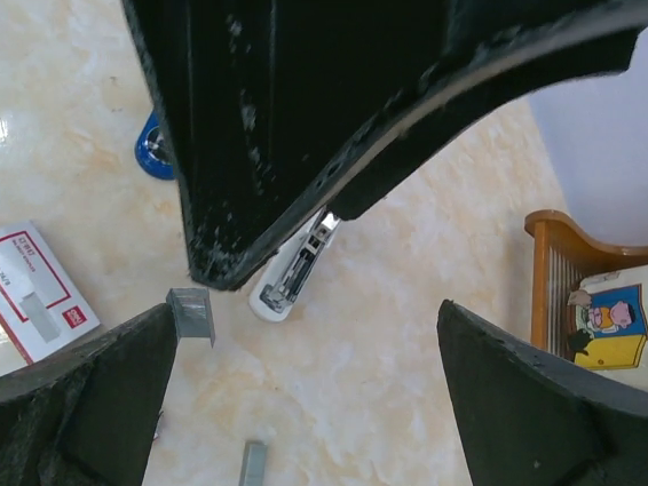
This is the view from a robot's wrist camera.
Q: What's the range from the camera to the spot at x=477, y=226? Roughly is fine. Say it as you would aloud.
A: Forty-six centimetres
Q: Along the viewing direction, how far away is the spot at x=505, y=398? Roughly is fine. Say it as you would aloud.
A: Ten centimetres
Q: Depth estimate for the spot at x=25, y=459, please. Roughly is fine. Say it as you would aloud.
A: Seven centimetres
Q: More than 6 centimetres between the camera and the spot at x=213, y=222? Yes or no?
A: Yes
Q: Find the depth of the spot at x=207, y=39. Roughly is fine. Say it as you would aloud.
A: Nine centimetres
Q: Find the depth of the spot at x=182, y=470. Roughly is fine. Say it as you would aloud.
A: Twenty-six centimetres
Q: How far apart are the spot at x=207, y=39 and the spot at x=182, y=470 in real space, point to point? Roughly is fine. Say it as you would aloud.
A: Twenty-five centimetres
Q: Can you tell how far the spot at x=377, y=142 is from the camera? Roughly is fine. Say it as you would aloud.
A: Eight centimetres
